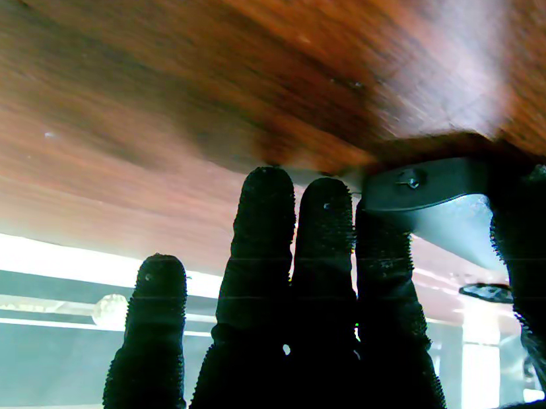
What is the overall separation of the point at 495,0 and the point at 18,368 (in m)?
0.507

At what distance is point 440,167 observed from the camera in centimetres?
8.2

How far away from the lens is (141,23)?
67mm

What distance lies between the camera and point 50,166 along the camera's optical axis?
0.159 metres

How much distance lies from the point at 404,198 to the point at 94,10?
7.5 centimetres

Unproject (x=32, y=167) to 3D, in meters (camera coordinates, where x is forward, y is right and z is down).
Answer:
(0.165, -0.103, -0.016)

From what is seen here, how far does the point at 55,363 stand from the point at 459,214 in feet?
1.556

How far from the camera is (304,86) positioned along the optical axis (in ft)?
0.247

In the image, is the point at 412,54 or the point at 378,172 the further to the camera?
the point at 378,172

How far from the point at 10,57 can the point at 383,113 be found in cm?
8.4

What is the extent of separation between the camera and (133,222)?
248 mm

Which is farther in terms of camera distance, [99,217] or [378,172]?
[99,217]

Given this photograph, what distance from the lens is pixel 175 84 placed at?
0.275 ft

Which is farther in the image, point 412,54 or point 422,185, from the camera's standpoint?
point 422,185

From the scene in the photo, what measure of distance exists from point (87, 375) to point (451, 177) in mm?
483

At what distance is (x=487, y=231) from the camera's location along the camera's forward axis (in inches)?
3.72

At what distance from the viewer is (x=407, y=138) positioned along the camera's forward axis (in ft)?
0.286

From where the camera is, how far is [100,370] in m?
0.446

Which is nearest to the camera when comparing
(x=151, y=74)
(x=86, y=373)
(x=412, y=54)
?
(x=412, y=54)

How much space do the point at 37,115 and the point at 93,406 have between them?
43.7 centimetres

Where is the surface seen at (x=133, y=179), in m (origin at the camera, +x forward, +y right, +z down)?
(0.155, -0.057, -0.011)

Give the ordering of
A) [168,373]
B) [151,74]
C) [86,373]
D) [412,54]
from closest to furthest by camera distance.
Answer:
1. [412,54]
2. [151,74]
3. [168,373]
4. [86,373]

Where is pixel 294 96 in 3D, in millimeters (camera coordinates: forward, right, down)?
(80, 5, -24)
